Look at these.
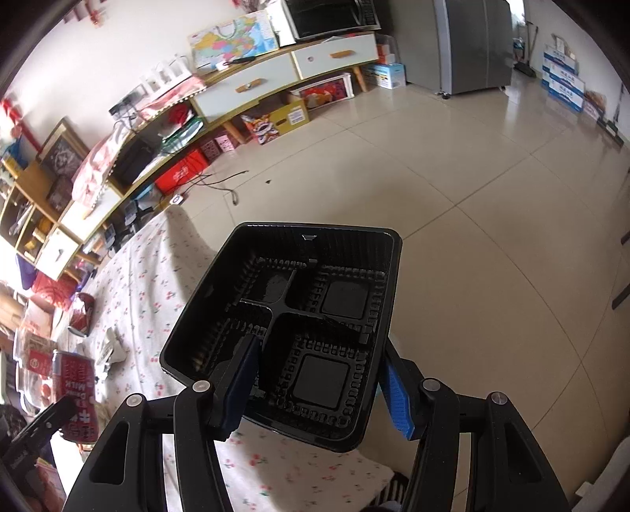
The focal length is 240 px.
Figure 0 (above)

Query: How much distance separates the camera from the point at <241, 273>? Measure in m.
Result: 0.165 m.
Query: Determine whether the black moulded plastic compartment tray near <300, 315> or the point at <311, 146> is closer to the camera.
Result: The black moulded plastic compartment tray near <300, 315>.
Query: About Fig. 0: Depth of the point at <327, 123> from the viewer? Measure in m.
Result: 0.976 m.
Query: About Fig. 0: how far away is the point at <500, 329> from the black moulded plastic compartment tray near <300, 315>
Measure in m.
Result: 0.543 m.
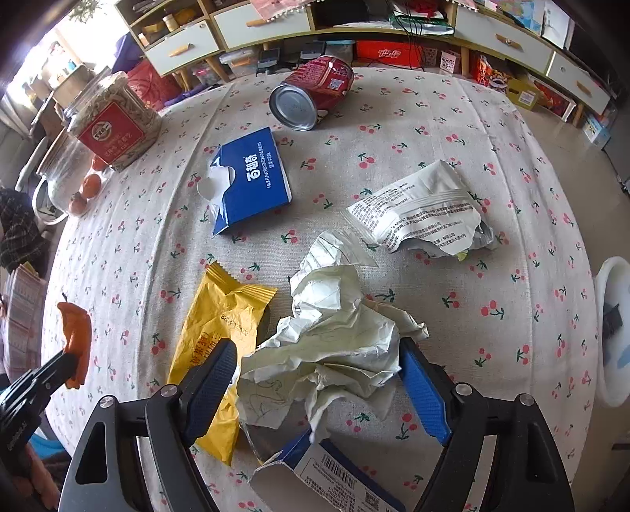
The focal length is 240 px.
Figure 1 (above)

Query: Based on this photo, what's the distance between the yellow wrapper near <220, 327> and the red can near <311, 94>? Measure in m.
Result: 0.191 m.
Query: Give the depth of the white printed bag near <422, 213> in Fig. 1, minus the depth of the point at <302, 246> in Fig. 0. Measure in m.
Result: -0.028 m.
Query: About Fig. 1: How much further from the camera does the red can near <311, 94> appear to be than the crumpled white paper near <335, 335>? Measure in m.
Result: 0.057 m.
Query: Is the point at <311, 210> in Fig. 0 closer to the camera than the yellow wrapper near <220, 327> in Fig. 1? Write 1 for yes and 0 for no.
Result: 0
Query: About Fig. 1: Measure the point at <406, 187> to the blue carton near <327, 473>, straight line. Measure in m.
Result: 0.171 m.
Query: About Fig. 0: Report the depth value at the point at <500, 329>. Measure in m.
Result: 0.435 m.
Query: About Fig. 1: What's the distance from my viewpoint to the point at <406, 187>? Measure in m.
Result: 0.144 m.
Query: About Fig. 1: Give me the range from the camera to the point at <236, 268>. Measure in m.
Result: 0.167 m.
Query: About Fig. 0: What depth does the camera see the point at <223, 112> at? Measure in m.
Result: 0.848 m.
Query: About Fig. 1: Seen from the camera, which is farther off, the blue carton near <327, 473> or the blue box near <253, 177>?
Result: The blue box.
